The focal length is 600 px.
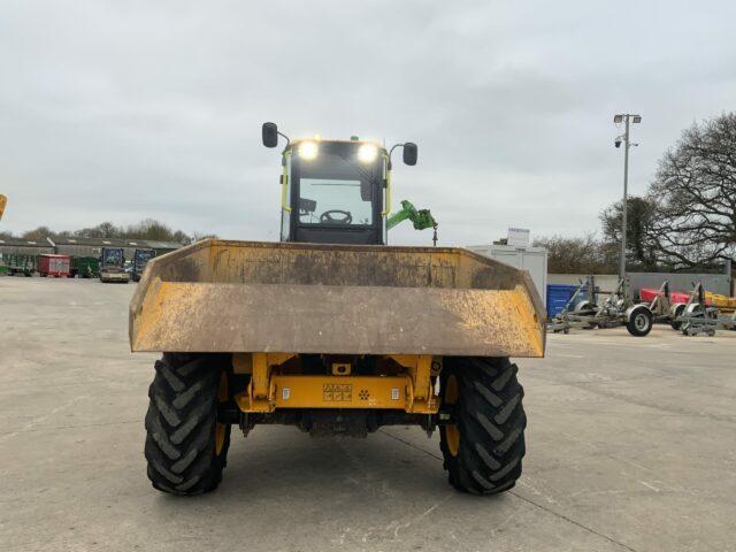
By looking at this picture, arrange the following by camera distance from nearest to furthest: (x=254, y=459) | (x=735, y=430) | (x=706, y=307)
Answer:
(x=254, y=459)
(x=735, y=430)
(x=706, y=307)

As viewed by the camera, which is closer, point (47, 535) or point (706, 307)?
point (47, 535)

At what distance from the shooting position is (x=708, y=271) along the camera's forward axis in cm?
3638

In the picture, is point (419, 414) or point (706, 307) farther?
point (706, 307)

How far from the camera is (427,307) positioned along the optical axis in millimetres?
3438

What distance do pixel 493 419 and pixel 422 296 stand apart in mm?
886

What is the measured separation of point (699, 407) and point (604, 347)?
654 centimetres

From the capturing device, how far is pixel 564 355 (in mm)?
11867

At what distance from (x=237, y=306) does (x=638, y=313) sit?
16.7 m

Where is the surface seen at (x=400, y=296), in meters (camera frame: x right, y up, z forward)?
(0.19, -0.12, 3.49)

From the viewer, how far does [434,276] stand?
17.0 ft

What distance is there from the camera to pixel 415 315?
339cm

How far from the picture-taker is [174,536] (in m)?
3.30

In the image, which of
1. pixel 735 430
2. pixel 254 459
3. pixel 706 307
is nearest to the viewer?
pixel 254 459

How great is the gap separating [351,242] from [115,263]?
179 feet

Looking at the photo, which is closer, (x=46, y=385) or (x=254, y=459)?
(x=254, y=459)

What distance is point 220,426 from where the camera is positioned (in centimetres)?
398

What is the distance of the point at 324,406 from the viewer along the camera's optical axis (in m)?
3.62

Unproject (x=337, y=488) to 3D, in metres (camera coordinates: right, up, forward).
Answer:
(-0.21, -1.45, 4.11)

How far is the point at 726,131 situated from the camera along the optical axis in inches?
1329

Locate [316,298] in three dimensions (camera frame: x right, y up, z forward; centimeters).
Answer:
(-29, -13, 343)

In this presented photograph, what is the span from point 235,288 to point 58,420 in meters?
3.79

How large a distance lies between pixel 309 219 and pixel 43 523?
4481 mm
